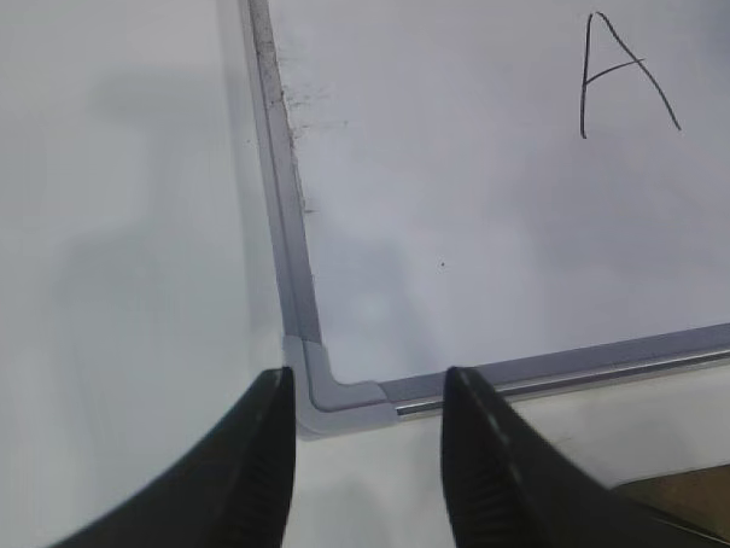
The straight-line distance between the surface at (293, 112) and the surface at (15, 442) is 0.22 m.
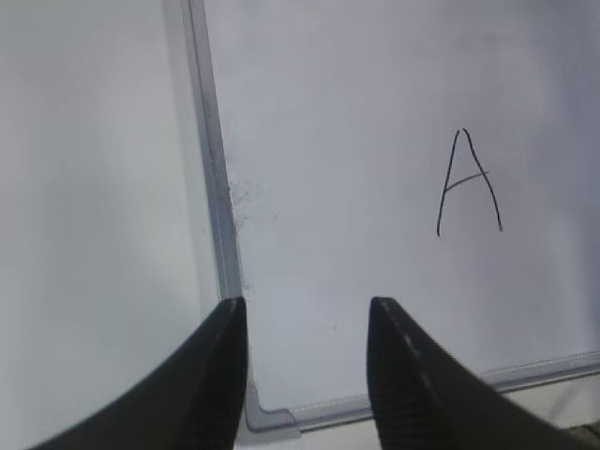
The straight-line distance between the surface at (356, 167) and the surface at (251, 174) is 0.09 m.
